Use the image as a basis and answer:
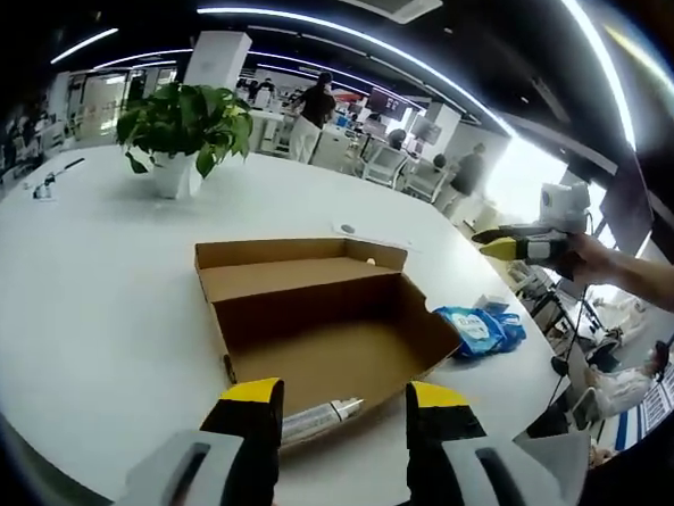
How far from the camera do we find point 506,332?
42.5cm

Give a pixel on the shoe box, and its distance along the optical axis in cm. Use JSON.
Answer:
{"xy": [311, 316], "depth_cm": 31.9}

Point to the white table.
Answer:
[83,316]

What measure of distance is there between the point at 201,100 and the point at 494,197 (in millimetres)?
5066

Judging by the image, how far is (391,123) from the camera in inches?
122.60

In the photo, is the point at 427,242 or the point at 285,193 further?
the point at 427,242

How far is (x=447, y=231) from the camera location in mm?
985

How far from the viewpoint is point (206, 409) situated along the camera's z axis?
0.191 metres

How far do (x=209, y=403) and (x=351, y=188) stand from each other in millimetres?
905

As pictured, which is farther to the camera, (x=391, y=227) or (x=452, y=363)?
(x=391, y=227)

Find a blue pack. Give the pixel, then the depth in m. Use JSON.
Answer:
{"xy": [481, 328], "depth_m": 0.412}

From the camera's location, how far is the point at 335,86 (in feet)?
16.863

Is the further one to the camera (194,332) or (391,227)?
(391,227)

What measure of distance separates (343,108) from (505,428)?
21.581 feet

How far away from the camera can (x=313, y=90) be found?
2234mm

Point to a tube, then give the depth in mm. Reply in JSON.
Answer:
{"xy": [316, 417], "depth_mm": 203}

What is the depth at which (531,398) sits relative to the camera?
0.327 meters

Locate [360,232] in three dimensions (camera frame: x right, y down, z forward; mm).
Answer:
(66, -56, 658)

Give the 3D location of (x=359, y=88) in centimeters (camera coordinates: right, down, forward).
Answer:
(53.9, -429.4, 512.2)

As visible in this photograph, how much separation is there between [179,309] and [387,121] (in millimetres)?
3483

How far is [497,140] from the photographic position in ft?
12.895
